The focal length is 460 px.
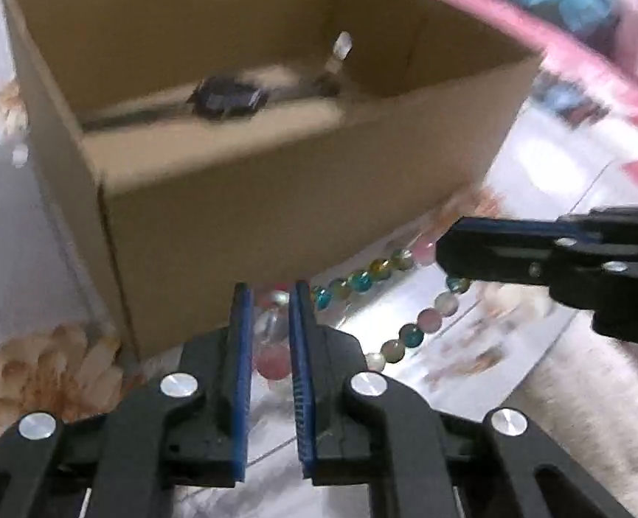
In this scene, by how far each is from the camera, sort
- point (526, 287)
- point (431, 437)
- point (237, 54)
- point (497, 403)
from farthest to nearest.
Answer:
point (237, 54) > point (526, 287) > point (497, 403) > point (431, 437)

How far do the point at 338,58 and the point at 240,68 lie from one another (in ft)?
0.345

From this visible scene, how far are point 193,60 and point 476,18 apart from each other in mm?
233

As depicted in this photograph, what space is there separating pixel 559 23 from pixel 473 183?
538mm

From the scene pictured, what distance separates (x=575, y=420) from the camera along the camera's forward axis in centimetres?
25.3

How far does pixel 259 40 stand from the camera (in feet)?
1.208

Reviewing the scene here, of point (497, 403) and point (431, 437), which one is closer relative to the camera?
point (431, 437)

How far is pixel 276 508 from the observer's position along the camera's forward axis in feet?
0.563

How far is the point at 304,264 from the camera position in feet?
0.763

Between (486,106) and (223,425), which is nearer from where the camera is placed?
(223,425)

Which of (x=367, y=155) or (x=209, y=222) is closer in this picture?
(x=209, y=222)

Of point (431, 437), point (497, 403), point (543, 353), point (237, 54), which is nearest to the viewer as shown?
point (431, 437)

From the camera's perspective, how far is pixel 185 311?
0.190 metres

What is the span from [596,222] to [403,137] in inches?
3.82

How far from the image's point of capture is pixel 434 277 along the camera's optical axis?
0.272 m

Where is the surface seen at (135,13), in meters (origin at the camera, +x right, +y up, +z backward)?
(-0.131, 0.176, -0.274)

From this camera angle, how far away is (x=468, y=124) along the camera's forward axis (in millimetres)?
246

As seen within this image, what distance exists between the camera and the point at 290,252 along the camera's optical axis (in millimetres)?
211

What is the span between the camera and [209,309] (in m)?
0.202

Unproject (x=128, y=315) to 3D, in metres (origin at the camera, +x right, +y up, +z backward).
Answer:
(-0.074, -0.024, -0.167)

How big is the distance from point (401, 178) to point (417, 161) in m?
0.013

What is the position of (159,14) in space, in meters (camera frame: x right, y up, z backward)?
(-0.117, 0.181, -0.287)

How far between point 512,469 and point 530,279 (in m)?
0.104
